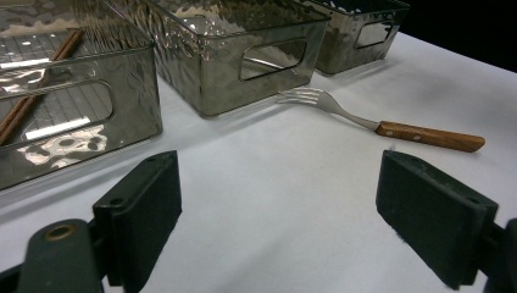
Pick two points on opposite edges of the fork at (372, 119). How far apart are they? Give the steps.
Physical span: about 20.0 cm
Edges: (281, 92), (477, 150)
Span in the image = sqrt((477 - 281)^2 + (150 - 92)^2) = 204 px
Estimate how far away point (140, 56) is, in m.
0.170
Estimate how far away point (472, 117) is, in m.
0.314
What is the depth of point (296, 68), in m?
0.284
